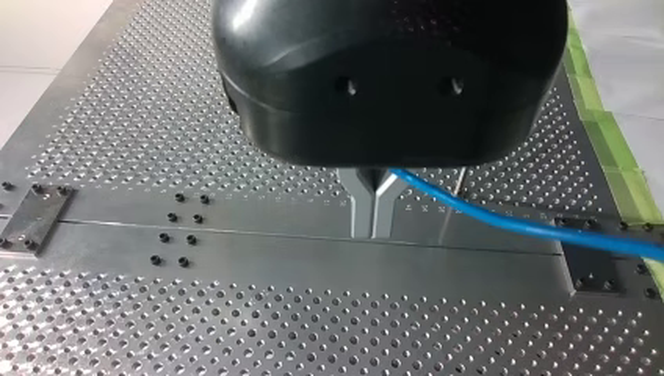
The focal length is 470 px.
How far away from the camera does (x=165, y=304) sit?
484 millimetres

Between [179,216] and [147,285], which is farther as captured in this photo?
[179,216]

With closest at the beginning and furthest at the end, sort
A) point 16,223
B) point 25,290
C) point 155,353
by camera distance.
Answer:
point 155,353
point 25,290
point 16,223

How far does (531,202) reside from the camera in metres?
0.585

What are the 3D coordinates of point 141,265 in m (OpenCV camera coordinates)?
(-0.211, 0.067, 0.514)

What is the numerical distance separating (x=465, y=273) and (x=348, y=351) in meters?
0.157

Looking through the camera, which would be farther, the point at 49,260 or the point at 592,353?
the point at 49,260

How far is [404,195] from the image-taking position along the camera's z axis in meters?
0.590

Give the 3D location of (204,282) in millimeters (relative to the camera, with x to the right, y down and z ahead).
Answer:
(-140, 84, 501)

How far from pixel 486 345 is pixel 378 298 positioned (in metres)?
0.113

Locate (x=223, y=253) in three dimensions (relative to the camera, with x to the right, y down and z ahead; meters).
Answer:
(-0.126, 0.055, 0.526)

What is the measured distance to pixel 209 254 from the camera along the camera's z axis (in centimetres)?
52.5

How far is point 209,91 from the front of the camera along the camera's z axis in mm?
715

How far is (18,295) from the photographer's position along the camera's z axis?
0.487m

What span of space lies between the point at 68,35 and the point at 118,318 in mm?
1165

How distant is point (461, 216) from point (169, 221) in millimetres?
342

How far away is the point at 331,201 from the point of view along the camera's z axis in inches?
22.81

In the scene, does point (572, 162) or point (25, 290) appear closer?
point (25, 290)

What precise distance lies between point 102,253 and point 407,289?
33.4 centimetres

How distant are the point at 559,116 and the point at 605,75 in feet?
0.504

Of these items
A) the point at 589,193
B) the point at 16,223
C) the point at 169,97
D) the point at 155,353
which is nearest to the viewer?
the point at 155,353

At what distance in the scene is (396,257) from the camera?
528 millimetres

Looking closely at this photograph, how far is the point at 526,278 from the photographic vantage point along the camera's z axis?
51.4cm
